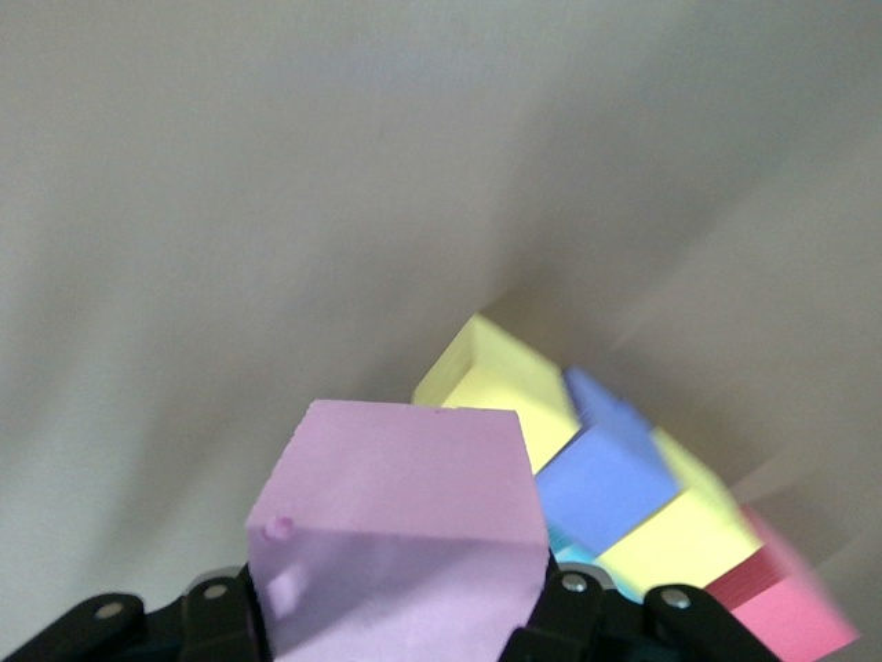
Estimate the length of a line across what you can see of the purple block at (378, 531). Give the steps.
Physical size: about 5.9 cm
Edges: (248, 531), (545, 531)
Apparent size = 545 - 248 = 297 px
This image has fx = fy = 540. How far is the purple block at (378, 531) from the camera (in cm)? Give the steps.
Depth = focal length * physical size / apparent size = 540 * 5.9 / 297 = 10.7 cm
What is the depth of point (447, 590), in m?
0.107
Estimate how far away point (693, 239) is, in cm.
27.1
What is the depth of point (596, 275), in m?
0.280
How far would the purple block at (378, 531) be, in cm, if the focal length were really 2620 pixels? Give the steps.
Depth = focal length * physical size / apparent size = 2620 * 5.9 / 297 = 52.0 cm
